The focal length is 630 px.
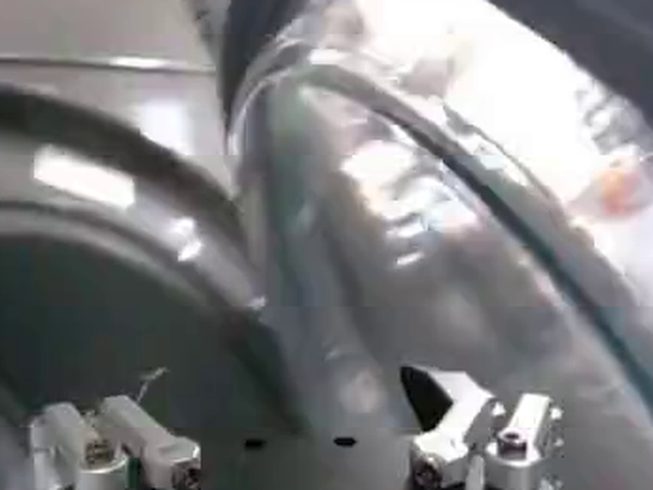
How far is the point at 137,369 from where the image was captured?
448 millimetres

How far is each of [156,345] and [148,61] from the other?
0.858 ft

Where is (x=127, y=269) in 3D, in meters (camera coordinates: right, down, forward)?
(-0.142, 0.018, 0.435)

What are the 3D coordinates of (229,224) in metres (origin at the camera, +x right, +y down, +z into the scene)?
(-0.080, -0.017, 0.505)

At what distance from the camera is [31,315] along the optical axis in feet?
1.27

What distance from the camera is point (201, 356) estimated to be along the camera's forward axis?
48.0 centimetres

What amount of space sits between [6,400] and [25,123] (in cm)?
17.5

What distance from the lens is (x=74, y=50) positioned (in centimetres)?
48.1

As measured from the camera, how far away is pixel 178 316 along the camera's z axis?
465mm

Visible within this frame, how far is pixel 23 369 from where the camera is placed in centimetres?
38.3

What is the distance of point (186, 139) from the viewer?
54.7 centimetres

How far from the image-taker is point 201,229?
481mm

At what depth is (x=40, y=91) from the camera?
434 mm

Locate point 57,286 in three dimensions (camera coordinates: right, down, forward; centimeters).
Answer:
(-17.9, 2.8, 39.9)
